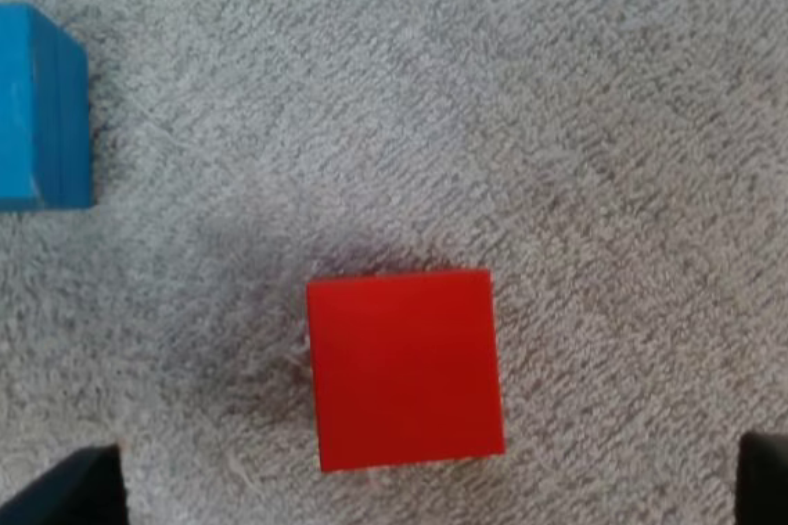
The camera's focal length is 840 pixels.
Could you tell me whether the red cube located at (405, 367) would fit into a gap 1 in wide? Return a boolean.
False
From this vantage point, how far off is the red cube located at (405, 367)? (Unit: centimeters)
Around 18 cm.
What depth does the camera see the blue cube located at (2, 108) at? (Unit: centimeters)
Close to 16 cm.
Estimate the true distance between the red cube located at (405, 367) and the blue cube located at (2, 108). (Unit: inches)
It's about 4 in.
